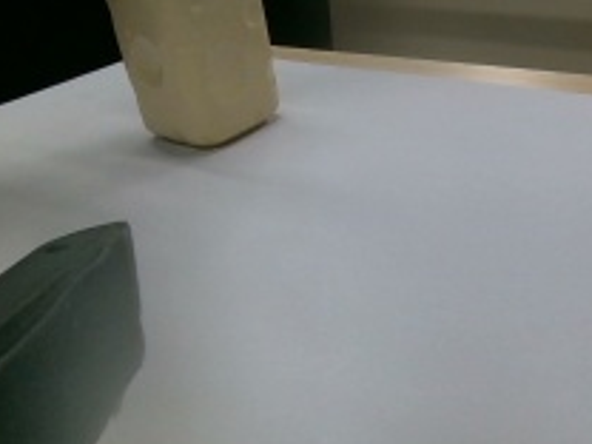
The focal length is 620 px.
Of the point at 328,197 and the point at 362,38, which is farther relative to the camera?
the point at 362,38

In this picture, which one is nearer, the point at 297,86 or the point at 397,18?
the point at 297,86

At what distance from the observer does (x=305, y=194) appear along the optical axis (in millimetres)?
353

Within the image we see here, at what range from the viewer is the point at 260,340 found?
0.828ft

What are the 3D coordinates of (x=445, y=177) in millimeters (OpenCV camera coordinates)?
(85, -25, 342)

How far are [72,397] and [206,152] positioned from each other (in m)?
0.366

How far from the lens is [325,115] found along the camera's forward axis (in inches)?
18.01

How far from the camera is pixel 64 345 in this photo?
7.3cm

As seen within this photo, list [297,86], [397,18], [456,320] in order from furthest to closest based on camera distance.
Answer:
1. [397,18]
2. [297,86]
3. [456,320]

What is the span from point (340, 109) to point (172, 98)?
0.400 ft

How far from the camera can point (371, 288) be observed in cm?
26.7

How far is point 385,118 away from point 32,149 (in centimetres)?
26.6

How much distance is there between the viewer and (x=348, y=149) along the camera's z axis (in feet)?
1.302

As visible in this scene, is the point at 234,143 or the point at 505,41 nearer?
the point at 234,143

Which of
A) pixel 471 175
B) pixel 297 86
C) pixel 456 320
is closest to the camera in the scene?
pixel 456 320

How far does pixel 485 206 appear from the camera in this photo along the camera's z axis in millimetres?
308

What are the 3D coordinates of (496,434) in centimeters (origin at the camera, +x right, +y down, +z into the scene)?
(6.4, 6.7, 19.1)

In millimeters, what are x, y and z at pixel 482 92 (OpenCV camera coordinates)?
(141, -98, 450)

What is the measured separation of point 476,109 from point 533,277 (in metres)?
0.201

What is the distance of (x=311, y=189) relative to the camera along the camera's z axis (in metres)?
0.358

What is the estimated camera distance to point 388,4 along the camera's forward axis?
5.484ft

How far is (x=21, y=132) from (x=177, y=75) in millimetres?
194

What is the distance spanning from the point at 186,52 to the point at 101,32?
0.699 meters
